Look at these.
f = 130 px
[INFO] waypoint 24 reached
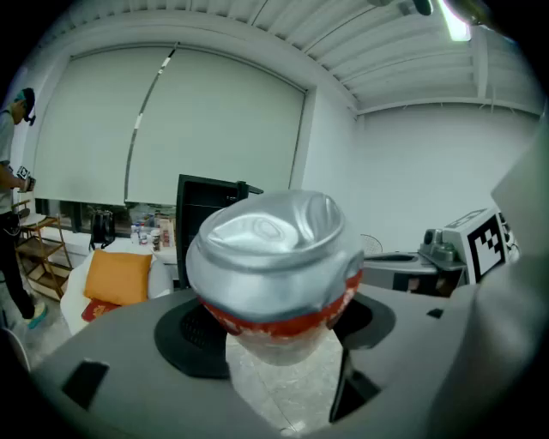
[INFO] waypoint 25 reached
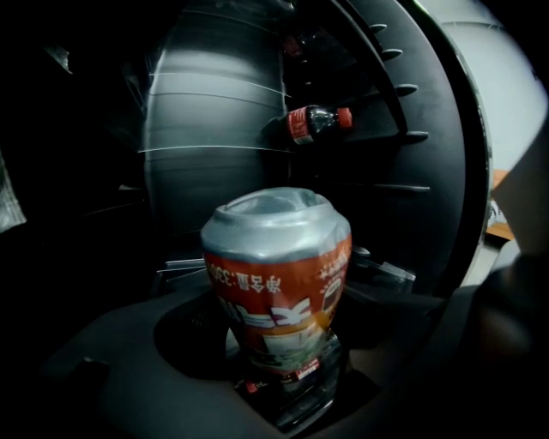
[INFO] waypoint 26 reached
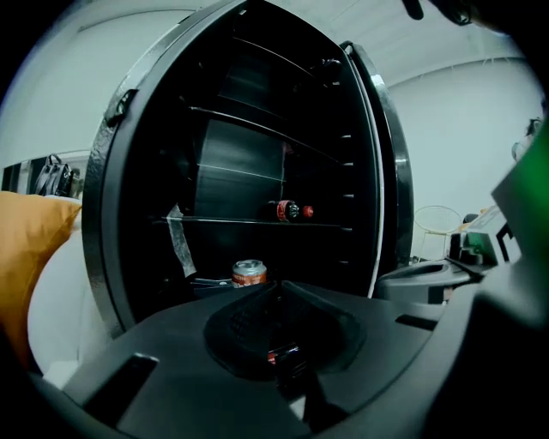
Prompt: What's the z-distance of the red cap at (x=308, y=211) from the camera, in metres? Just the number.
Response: 0.32

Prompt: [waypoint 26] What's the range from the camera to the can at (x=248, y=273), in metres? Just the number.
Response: 0.21

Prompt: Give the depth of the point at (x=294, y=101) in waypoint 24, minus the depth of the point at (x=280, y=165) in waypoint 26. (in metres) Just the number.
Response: 0.90

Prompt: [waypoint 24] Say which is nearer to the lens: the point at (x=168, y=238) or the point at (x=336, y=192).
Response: point at (x=168, y=238)

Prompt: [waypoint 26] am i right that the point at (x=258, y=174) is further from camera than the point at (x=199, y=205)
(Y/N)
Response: Y

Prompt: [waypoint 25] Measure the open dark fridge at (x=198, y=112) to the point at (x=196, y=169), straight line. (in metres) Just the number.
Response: 0.10

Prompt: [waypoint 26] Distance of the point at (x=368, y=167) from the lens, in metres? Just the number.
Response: 0.21

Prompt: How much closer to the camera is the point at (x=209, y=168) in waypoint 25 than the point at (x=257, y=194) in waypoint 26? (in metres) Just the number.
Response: 0.21

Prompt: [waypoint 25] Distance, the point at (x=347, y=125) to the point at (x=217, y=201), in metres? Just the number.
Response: 0.24

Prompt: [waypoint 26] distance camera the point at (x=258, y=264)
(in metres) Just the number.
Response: 0.23

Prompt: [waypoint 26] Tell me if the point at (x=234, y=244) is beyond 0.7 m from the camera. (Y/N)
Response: N

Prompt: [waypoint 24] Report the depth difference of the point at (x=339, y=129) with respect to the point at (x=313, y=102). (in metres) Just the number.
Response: 0.25

